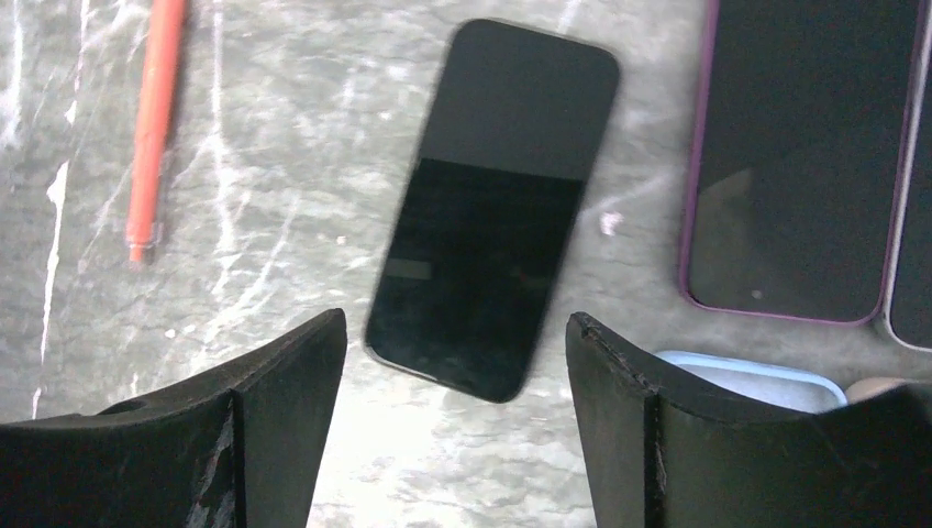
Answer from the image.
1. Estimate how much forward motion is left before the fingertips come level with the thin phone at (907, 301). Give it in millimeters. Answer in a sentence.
Depth-wise, along the approach, the thin phone at (907, 301) lies in front of the fingers by 18 mm.
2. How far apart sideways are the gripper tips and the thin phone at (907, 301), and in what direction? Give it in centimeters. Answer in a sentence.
The off-center distance of the thin phone at (907, 301) from the gripper centerline is 16.2 cm to the right.
